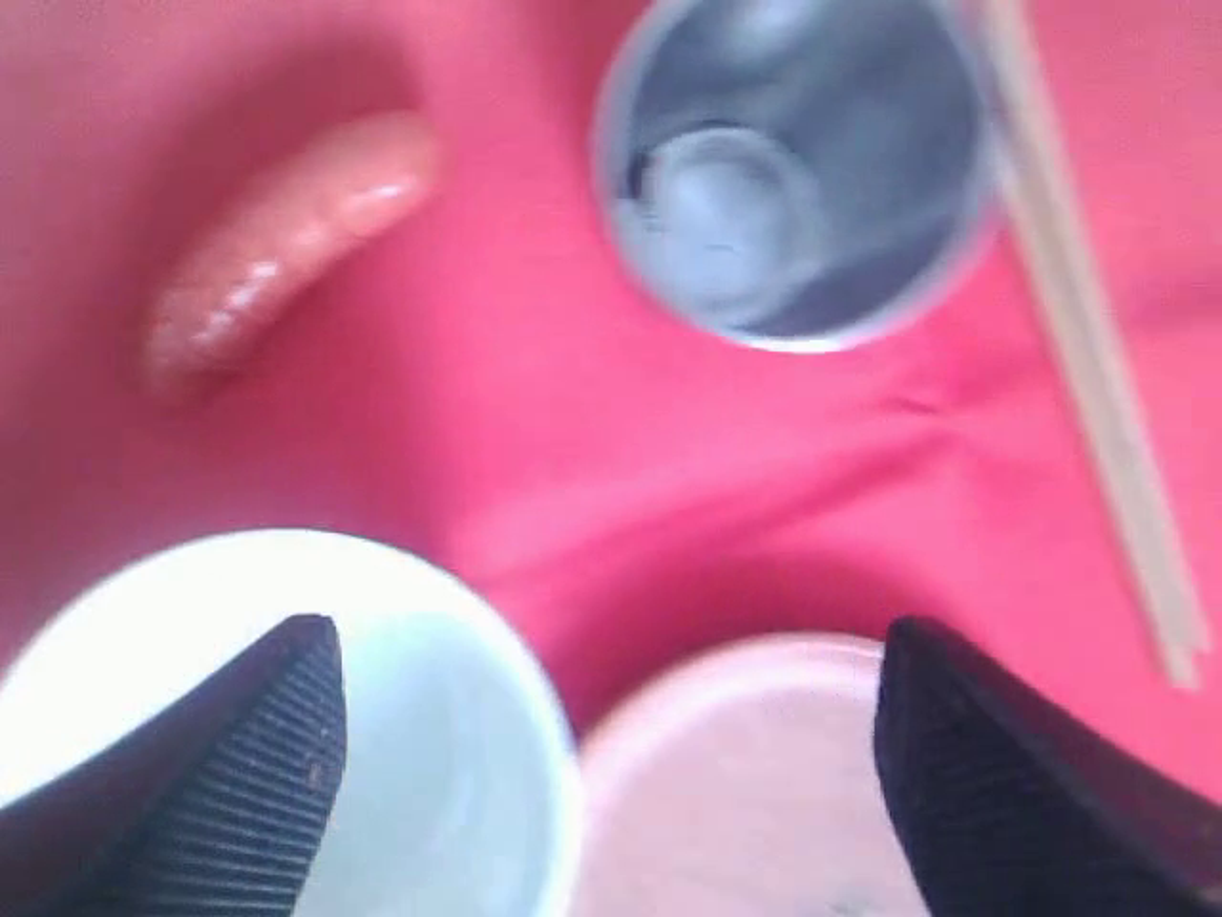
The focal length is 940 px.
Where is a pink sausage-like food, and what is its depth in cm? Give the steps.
Pixel: (289, 237)
Edge pixels: (144, 362), (425, 117)
Size in pixels = sqrt((425 - 144)^2 + (362 - 117)^2) = 373 px
Actual size ≈ 9.2 cm
Depth = focal length * actual size / size in pixels = 940 * 9.2 / 373 = 23.2 cm
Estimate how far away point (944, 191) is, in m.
0.19
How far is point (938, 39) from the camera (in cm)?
18.7
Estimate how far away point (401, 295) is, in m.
0.25
